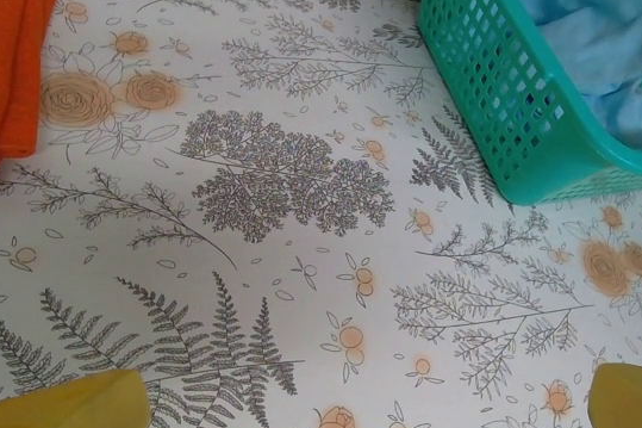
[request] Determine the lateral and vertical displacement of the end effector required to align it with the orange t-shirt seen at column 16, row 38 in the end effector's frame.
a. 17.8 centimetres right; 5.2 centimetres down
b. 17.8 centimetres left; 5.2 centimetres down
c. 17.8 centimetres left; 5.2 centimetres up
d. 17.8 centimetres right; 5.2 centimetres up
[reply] c. 17.8 centimetres left; 5.2 centimetres up
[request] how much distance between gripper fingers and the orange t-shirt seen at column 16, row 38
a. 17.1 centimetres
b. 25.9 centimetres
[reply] b. 25.9 centimetres
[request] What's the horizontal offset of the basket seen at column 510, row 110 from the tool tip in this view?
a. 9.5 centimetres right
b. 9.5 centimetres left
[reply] a. 9.5 centimetres right
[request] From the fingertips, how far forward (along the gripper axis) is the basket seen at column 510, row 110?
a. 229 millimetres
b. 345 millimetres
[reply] a. 229 millimetres
